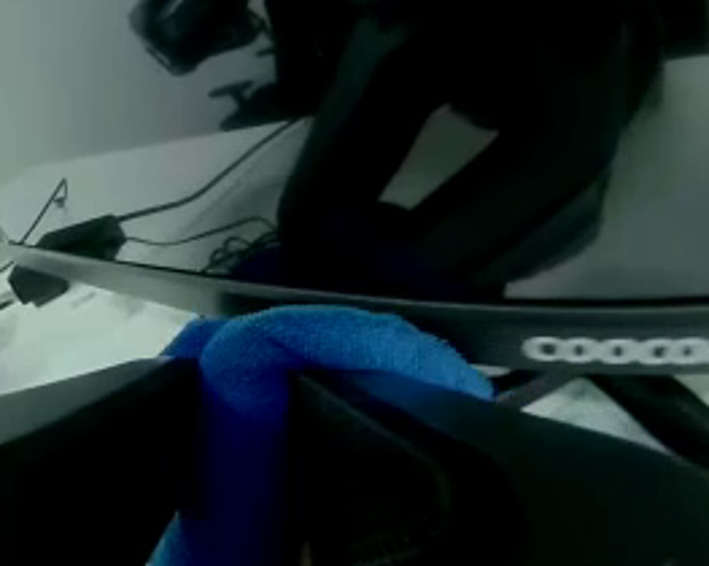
As the crow flies, the surface at (322,367) to the surface at (284,384) is 0.4 inches.
The depth of the surface at (281,359) is 4.0 inches.
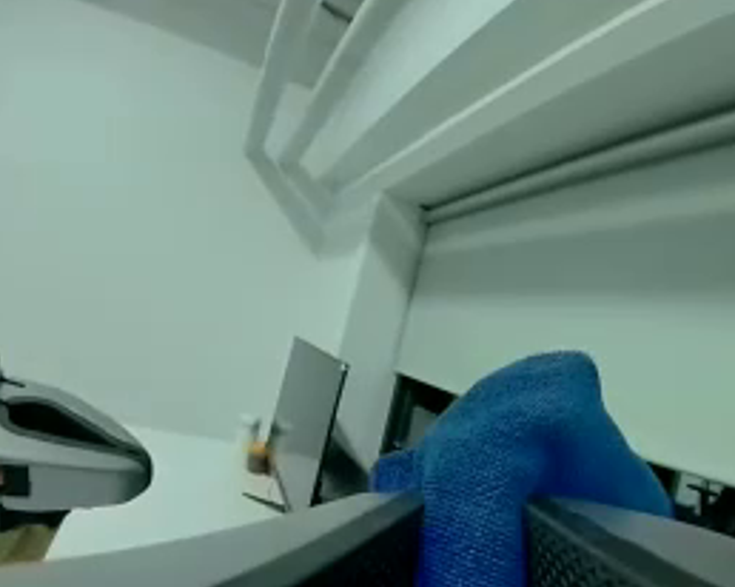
As the crow flies, the surface at (334,309) to the surface at (203,326) is 30.7 inches.
The depth of the surface at (189,121) is 84.3 inches.
